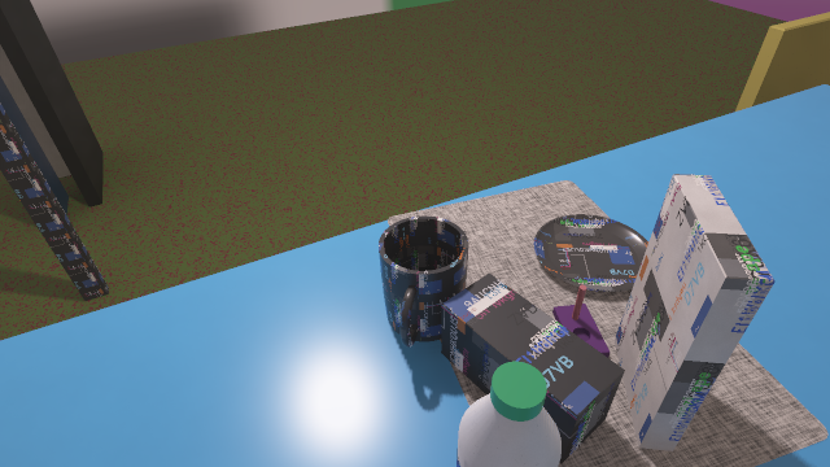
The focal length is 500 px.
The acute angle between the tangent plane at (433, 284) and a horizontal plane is 90°.
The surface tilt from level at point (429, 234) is 90°.
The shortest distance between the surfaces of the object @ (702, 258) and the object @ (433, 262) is 6.3 inches.
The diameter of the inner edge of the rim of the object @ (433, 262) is 3.2 inches.
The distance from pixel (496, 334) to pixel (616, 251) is 10.8 inches.
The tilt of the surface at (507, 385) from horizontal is 0°.
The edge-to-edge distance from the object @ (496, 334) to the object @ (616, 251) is 4.2 inches.
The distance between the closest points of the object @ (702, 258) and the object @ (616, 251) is 2.4 inches.
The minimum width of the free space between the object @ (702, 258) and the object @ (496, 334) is 1.0 inches.
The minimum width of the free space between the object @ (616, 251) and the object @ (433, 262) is 4.5 inches.
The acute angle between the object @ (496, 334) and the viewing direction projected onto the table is 38°.
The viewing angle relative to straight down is 51°.
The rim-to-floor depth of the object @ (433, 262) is 3.7 inches.
